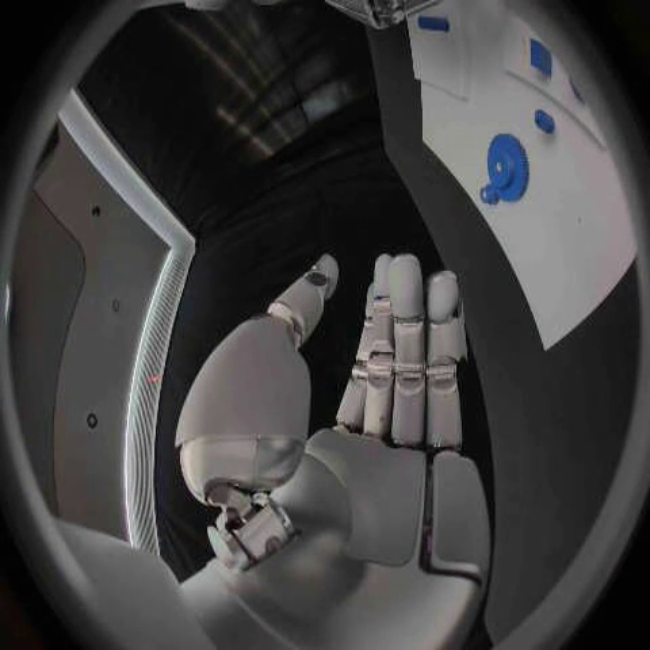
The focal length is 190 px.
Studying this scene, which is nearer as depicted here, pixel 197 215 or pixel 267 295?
pixel 267 295

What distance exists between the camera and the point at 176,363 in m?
1.150

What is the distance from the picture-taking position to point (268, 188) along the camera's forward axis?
108.6 centimetres

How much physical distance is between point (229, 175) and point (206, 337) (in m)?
0.903

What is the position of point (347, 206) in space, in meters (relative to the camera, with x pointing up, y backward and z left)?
(0.455, -0.797, -0.105)

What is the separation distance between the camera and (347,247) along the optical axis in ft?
2.454

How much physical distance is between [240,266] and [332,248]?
60.1cm

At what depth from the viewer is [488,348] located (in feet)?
0.787

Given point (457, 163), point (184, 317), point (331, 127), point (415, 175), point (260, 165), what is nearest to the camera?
point (457, 163)

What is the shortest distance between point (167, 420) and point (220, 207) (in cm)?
143.3

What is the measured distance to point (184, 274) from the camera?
137.4 cm

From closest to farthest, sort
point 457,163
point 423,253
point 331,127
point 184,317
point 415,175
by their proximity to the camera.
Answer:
point 457,163
point 415,175
point 423,253
point 331,127
point 184,317

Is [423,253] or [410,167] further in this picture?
[423,253]

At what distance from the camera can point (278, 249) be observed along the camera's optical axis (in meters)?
0.912

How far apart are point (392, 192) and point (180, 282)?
174.1 cm

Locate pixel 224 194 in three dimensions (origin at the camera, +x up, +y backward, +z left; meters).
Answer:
(0.794, -1.127, 0.761)

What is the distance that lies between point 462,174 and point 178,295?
1.909m

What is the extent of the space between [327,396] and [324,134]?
109.2 centimetres

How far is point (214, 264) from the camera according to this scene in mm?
1176

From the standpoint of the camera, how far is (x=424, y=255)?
1.981ft

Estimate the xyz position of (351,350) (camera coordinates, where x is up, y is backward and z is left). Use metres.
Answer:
(-0.070, -0.644, -0.093)

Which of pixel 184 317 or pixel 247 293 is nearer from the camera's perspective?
pixel 247 293

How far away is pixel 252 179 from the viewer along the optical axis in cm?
105.5
